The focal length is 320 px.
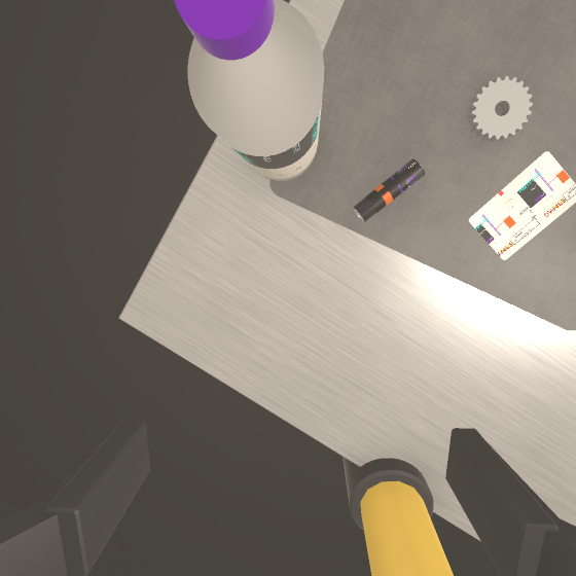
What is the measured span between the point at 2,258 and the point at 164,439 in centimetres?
94.6

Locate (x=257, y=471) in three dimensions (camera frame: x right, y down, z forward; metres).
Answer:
(-0.127, 0.768, 1.346)

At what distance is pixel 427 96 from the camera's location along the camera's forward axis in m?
0.281

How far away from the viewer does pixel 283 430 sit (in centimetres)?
129.7

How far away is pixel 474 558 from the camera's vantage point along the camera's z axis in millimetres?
1361

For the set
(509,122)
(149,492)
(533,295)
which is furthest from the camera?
(149,492)

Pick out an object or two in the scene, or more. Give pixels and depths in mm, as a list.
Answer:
- gear [510, 106]: 269 mm
- card [525, 206]: 294 mm
- battery [389, 190]: 282 mm
- bottle [257, 80]: 127 mm

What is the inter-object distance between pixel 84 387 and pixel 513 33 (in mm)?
1590

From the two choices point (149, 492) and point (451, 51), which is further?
point (149, 492)

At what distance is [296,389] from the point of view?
348mm

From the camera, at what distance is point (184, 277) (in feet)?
1.085

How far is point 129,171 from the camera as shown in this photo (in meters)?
1.125

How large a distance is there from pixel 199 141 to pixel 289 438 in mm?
1168

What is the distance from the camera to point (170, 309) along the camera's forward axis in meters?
0.339

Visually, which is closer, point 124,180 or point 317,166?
point 317,166

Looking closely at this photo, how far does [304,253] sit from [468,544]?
1688 millimetres

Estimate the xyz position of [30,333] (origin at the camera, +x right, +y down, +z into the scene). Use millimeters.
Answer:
(-1029, 183, 1284)

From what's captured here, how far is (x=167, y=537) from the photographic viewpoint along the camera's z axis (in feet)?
4.760
